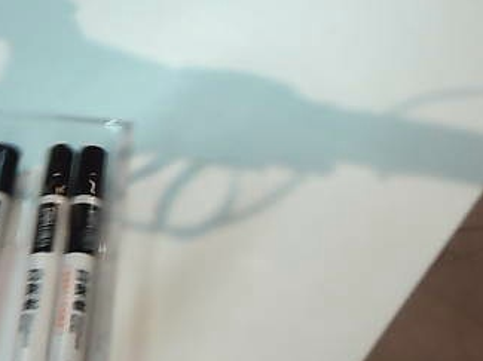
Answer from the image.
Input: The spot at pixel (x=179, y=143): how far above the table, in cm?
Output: 0
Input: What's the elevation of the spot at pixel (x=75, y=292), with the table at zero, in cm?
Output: 2
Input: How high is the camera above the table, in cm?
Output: 31
